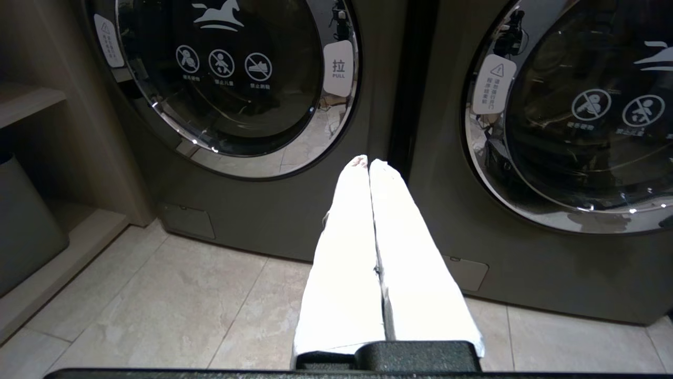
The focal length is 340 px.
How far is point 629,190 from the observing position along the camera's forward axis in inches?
24.93

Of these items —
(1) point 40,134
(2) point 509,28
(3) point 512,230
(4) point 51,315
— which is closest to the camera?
(2) point 509,28

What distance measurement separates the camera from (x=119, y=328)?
2.743ft

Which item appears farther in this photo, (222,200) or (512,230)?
(222,200)

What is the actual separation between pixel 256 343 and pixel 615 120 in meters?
0.84

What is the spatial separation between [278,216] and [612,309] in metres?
0.84

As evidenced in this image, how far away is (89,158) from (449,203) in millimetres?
943

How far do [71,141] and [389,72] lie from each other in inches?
33.43

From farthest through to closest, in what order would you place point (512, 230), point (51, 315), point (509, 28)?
point (51, 315) → point (512, 230) → point (509, 28)

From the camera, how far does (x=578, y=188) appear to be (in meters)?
0.65

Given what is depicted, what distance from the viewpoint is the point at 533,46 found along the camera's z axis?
0.52 metres

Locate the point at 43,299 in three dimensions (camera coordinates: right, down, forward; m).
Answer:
(-0.744, 0.273, 0.870)

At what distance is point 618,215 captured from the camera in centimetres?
65.1

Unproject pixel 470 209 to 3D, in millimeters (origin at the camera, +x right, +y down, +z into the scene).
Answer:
(281, 36, 730)

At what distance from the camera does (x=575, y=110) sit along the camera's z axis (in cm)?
57.0

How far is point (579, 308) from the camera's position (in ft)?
2.77

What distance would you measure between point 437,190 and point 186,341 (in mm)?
674

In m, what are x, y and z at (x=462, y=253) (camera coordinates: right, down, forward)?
(0.295, 0.144, 0.814)

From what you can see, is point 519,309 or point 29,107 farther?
point 519,309

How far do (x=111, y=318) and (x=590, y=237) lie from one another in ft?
3.65

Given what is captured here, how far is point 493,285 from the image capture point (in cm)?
85.8

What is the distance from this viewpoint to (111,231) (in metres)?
1.04

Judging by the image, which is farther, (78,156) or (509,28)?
(78,156)
